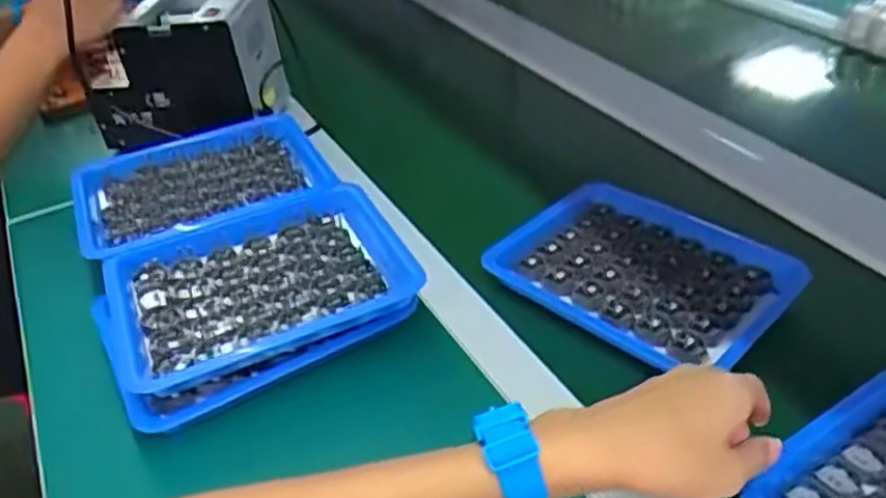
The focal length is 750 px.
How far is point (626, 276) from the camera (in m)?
0.606
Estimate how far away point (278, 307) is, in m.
0.567
